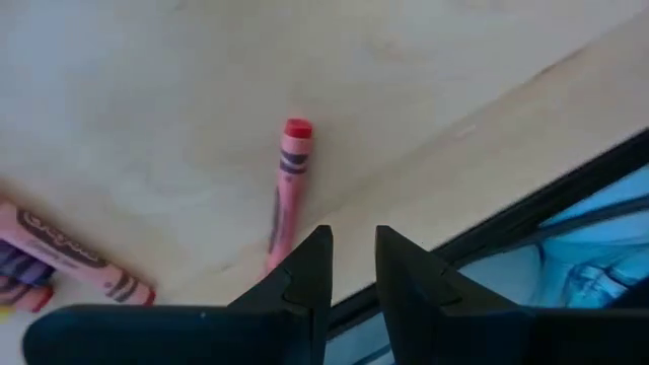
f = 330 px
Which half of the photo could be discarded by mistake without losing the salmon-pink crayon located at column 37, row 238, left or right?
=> right
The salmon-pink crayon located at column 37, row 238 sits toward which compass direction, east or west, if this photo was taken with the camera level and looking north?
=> west
